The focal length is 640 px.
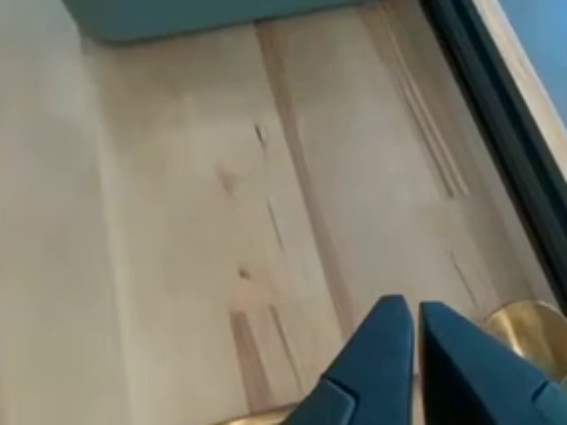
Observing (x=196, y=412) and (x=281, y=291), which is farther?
(x=281, y=291)

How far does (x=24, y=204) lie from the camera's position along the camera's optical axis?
30.7 cm

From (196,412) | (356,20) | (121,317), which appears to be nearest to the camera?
(196,412)

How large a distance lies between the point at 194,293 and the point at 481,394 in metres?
0.223

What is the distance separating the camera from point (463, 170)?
0.306 metres

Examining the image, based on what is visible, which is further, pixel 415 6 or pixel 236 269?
pixel 415 6

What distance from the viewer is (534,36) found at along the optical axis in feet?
4.877

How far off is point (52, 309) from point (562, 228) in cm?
22.3

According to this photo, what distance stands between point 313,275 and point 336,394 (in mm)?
215

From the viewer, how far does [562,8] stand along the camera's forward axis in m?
1.528

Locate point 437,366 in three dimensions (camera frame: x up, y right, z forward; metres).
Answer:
(-0.020, 0.020, 0.082)

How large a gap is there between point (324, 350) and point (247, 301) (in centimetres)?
4.0

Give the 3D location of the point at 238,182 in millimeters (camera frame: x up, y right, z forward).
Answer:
(14, -20, 308)

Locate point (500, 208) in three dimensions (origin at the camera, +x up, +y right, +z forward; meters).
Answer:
(0.002, 0.104, 0.295)

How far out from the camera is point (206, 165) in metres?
0.314

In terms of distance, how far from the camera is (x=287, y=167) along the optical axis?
1.021ft

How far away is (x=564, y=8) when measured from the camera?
1527 millimetres

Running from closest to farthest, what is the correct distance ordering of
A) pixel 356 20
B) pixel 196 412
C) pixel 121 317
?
pixel 196 412 → pixel 121 317 → pixel 356 20

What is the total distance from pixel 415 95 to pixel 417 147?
0.105ft

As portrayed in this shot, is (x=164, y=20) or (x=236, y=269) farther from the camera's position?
(x=164, y=20)

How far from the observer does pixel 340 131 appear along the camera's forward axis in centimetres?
31.9

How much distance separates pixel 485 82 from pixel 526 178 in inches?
2.30

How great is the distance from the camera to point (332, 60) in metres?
0.342
